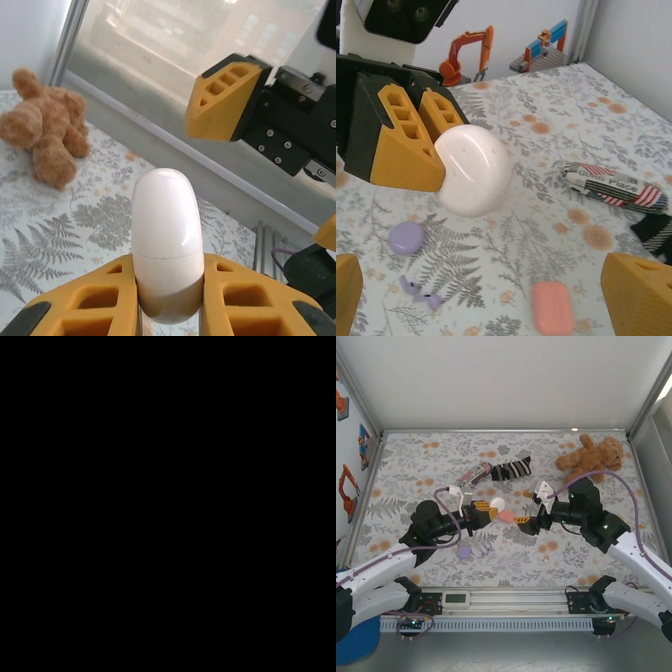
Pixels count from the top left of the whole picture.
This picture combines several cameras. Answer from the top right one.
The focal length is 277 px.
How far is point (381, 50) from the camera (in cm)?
17.9
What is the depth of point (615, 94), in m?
0.679
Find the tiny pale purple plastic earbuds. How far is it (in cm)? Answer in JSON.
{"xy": [421, 292], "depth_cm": 34.9}
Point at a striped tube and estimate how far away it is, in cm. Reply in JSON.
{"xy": [613, 188], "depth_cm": 42.6}
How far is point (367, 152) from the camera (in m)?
0.149
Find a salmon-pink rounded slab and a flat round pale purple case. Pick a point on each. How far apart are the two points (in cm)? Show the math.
Salmon-pink rounded slab: at (553, 307), depth ≈ 31.6 cm
Flat round pale purple case: at (405, 238), depth ≈ 38.8 cm
Difference across the image ≈ 19.9 cm
Depth difference = 38.8 - 31.6 = 7.2 cm
Straight-line distance = √(difference across the image² + depth difference²) = √(19.9² + 7.2²) = 21.2 cm
